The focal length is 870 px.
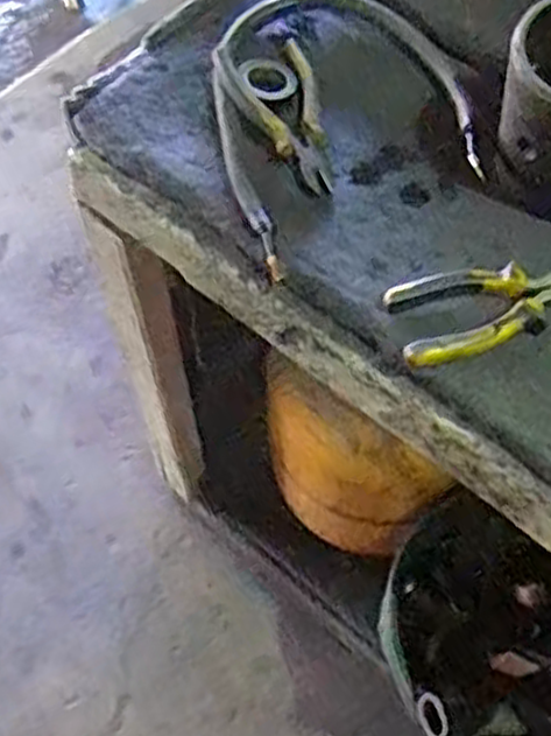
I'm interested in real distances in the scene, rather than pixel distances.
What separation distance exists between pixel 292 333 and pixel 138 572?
0.722 m

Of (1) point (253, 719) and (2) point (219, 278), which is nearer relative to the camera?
(2) point (219, 278)

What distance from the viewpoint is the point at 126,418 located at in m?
1.381

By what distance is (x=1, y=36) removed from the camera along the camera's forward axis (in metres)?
1.922

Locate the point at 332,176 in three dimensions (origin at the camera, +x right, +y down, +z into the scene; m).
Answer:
(0.045, -0.148, 0.661)

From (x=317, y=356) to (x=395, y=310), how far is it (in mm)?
77

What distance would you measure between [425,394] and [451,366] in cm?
2.8

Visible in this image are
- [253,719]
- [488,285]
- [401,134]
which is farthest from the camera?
[253,719]

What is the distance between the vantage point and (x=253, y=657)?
121.3 centimetres

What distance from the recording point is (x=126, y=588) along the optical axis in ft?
4.159

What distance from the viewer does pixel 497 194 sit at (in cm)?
63.6

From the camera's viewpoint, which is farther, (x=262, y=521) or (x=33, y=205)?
(x=33, y=205)

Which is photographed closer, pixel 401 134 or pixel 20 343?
pixel 401 134

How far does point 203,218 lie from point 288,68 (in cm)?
15.1

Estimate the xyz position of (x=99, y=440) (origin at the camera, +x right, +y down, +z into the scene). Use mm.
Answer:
(-271, 109, 1366)

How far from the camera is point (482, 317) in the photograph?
0.603 meters

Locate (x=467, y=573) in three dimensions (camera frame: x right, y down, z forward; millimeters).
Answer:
(204, 214, 929)

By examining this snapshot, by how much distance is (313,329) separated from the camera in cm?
63.7

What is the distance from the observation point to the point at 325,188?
0.658 meters

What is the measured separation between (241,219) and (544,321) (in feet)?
0.762

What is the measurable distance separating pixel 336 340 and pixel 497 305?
0.385 feet

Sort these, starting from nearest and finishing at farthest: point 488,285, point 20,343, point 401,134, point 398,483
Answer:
1. point 488,285
2. point 401,134
3. point 398,483
4. point 20,343

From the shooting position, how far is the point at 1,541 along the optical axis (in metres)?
1.294
